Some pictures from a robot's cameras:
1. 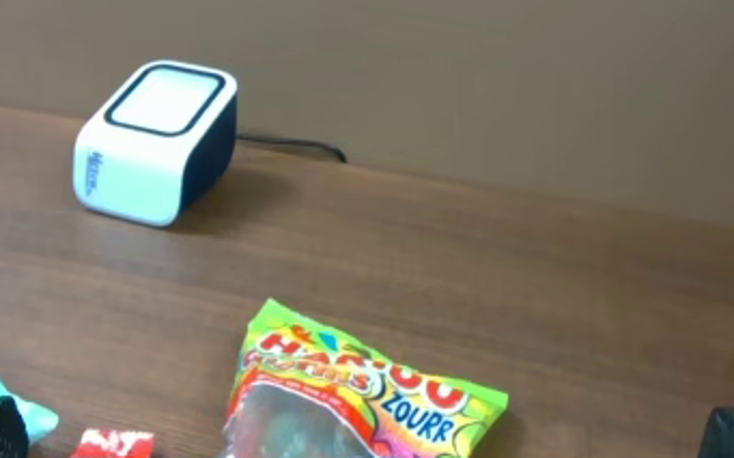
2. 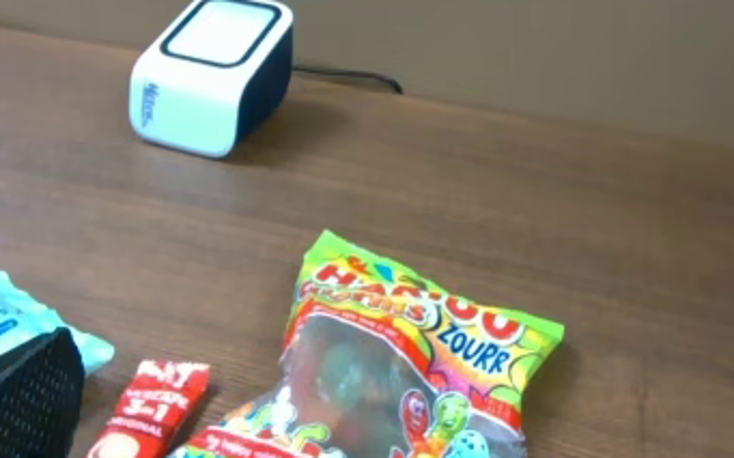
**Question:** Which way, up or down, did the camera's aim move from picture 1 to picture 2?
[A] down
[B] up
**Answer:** A

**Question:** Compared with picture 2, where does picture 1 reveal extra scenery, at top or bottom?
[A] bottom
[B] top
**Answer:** B

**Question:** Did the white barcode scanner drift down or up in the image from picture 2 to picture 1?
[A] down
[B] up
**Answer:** A

